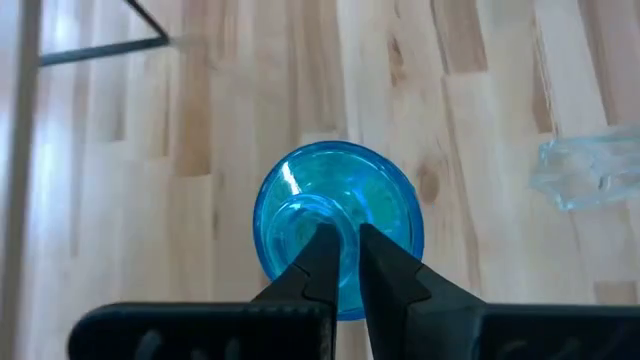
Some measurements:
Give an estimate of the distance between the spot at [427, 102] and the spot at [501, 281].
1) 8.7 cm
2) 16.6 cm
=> 2) 16.6 cm
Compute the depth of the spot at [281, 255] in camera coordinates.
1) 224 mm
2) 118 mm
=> 2) 118 mm
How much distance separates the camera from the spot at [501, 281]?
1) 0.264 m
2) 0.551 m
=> 1) 0.264 m
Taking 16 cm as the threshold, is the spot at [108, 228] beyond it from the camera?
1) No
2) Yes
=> 2) Yes
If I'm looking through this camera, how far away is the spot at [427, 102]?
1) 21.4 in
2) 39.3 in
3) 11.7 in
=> 3) 11.7 in
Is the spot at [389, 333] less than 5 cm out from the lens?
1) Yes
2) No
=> 2) No
